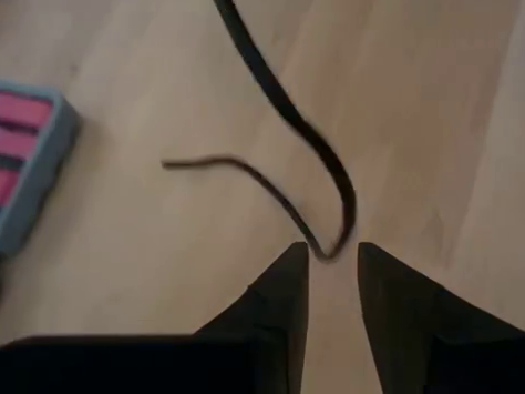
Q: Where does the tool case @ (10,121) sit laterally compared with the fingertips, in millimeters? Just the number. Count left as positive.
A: +228
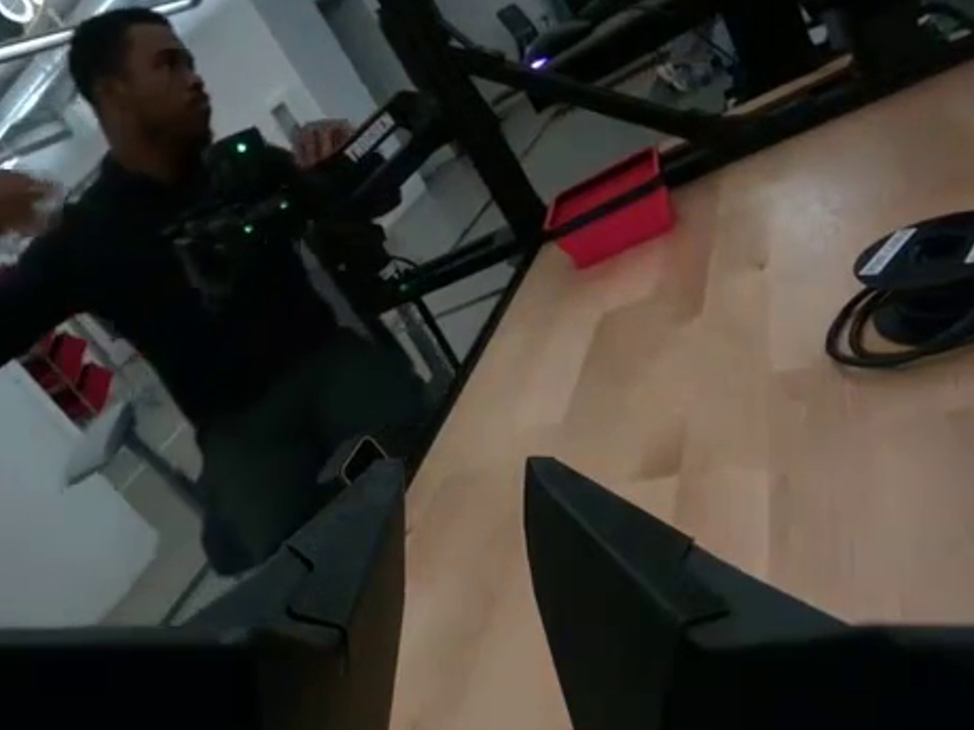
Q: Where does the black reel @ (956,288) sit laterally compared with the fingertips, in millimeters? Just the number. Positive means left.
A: -242
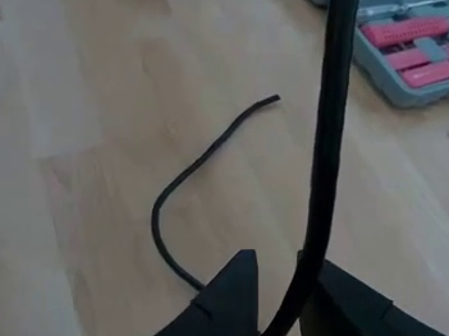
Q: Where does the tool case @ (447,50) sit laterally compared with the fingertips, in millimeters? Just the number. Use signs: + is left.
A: -181
